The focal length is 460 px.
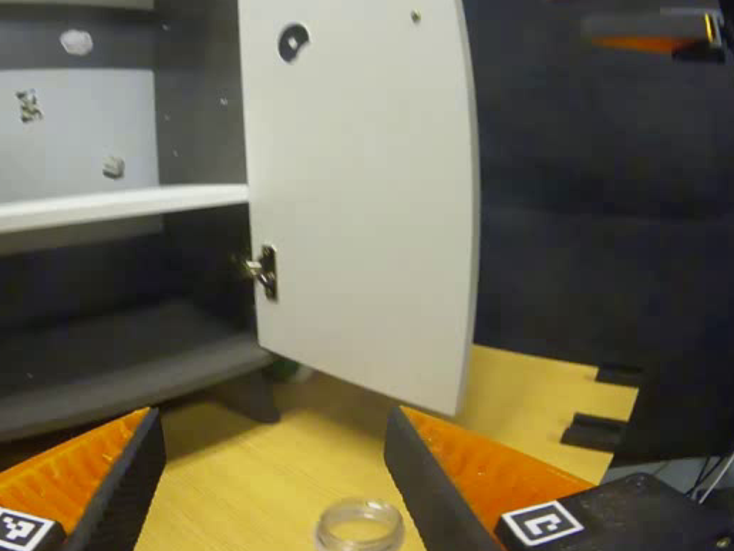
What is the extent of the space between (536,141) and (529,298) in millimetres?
457

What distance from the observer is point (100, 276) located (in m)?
0.55

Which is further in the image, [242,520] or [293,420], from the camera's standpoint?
[293,420]

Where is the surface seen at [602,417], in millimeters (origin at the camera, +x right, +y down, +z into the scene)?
(311, 212, 507)

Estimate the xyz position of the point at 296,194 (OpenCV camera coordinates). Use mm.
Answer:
(-64, -85, 412)

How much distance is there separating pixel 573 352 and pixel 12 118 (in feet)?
5.09

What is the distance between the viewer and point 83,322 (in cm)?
50.8

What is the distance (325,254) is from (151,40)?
513mm

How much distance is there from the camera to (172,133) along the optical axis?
0.57m

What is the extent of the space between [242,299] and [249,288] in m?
0.03

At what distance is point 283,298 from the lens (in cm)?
45.7

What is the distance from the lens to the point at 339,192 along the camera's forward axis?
380 millimetres

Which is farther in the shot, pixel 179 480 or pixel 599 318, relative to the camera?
pixel 599 318

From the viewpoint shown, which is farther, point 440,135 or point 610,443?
point 610,443

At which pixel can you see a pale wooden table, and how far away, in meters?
(231, 543), 0.343 meters

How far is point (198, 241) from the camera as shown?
557mm

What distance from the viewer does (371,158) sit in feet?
1.15

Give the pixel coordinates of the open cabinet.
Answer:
(10,127)

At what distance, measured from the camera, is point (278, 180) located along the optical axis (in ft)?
1.39
